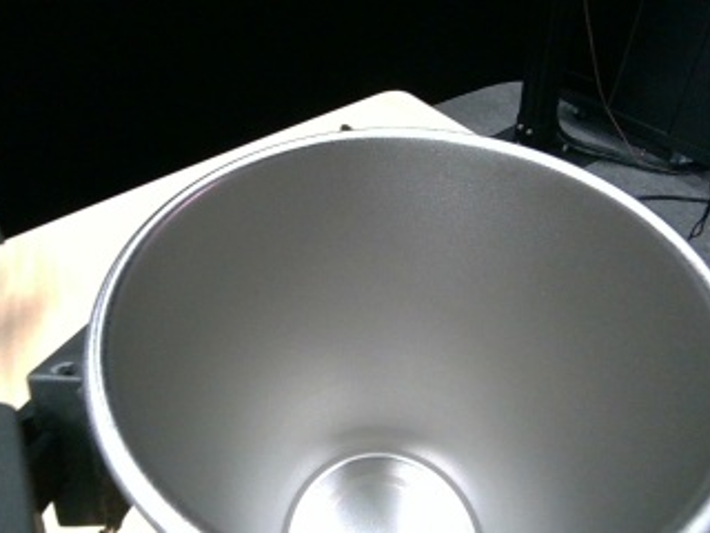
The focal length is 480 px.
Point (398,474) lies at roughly 4.8 inches from the camera.
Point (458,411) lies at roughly 4.6 inches from the camera.
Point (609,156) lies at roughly 61.6 inches from the camera.
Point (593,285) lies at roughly 3.4 inches from the camera.
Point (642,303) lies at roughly 3.1 inches from the camera.
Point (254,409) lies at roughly 3.8 inches from the camera.
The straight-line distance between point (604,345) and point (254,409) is 2.6 inches.
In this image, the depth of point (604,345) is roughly 3.4 inches.
